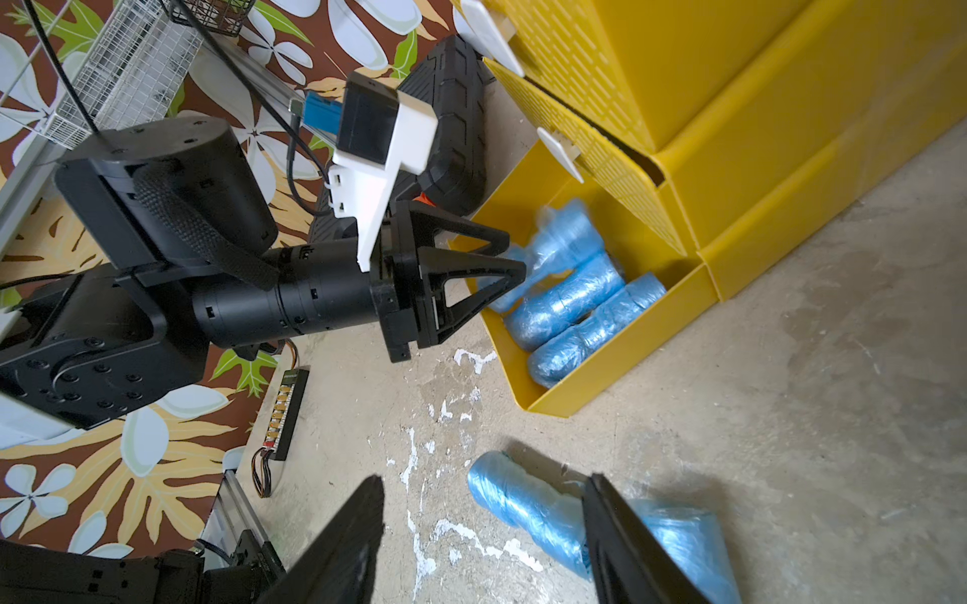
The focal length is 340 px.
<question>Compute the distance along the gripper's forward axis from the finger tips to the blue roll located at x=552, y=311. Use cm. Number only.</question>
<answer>17.6</answer>
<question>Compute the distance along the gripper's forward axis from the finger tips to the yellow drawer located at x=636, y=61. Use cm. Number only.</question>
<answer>4.6</answer>
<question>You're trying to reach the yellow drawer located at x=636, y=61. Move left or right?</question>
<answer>right</answer>
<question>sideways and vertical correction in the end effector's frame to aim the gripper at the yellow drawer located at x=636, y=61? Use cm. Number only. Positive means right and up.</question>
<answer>(4.1, 10.1)</answer>
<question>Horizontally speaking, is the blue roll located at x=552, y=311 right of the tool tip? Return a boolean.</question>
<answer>true</answer>
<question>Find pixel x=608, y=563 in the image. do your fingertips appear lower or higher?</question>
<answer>higher</answer>
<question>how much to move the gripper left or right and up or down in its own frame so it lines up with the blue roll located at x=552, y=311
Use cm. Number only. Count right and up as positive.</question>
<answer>(5.4, -3.9)</answer>
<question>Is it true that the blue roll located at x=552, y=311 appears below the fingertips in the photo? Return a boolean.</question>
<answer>false</answer>
